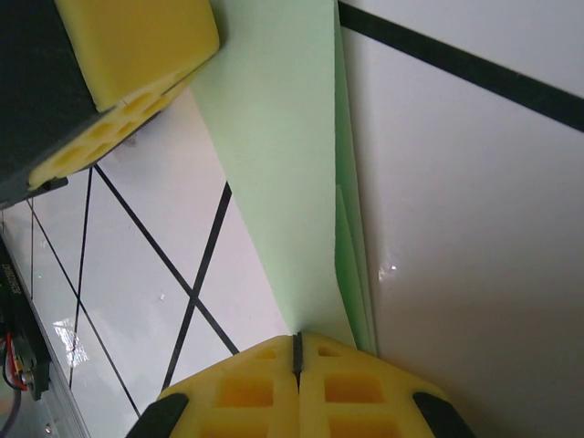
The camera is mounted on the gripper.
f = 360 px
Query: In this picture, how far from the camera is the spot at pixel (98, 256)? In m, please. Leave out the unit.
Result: 0.193
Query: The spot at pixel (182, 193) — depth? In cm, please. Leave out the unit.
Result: 12.7
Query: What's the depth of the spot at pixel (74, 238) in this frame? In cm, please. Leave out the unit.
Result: 21.7
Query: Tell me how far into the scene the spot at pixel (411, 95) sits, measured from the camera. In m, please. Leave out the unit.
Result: 0.068
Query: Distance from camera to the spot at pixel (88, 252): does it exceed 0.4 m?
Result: No
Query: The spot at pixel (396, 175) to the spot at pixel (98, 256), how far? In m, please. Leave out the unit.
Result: 0.177
